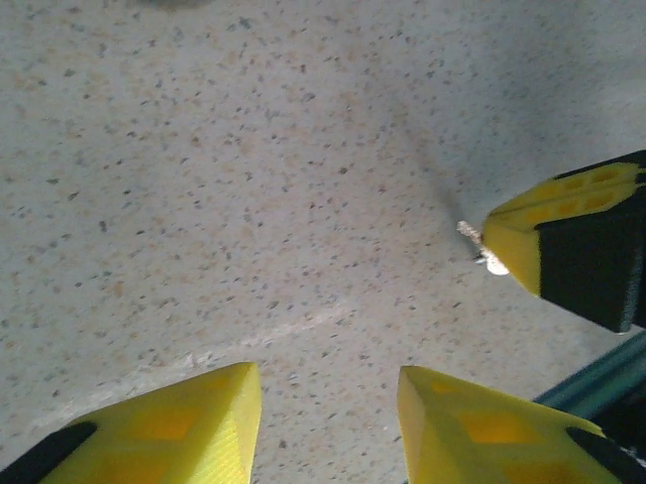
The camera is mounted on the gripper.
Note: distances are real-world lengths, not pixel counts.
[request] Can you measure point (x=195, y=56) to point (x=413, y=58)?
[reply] 107 millimetres
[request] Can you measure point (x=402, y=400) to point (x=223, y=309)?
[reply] 102 millimetres
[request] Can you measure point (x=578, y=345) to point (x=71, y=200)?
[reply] 342 millimetres
